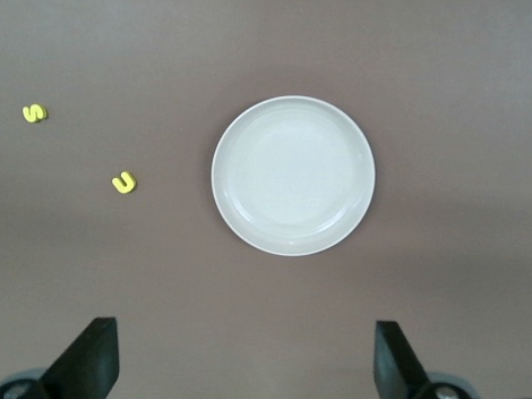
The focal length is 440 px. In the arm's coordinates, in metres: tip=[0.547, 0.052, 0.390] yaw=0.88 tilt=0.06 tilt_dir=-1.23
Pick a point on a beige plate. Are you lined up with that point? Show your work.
Beige plate: pixel (293, 176)
Where the gripper would land: (276, 165)
Error right in the picture ~ 0.021 m
Error up in the picture ~ -0.014 m
Picture right, in the arm's axes = (cos(yaw), sin(yaw)) = (cos(0.88), sin(0.88)) = (0.637, 0.771)
Picture up, in the arm's axes = (-sin(yaw), cos(yaw)) = (-0.771, 0.637)
Move = error right * picture right + error up * picture up = 0.021 * (0.637, 0.771) + (-0.014) * (-0.771, 0.637) = (0.024, 0.007) m
Target = tip + move = (0.547, 0.052) + (0.024, 0.007) = (0.571, 0.059) m
Length of the move = sqrt(0.024**2 + 0.007**2) = 0.025 m
Lined up (within 0.02 m)? 0.025 >= 0.02, so no
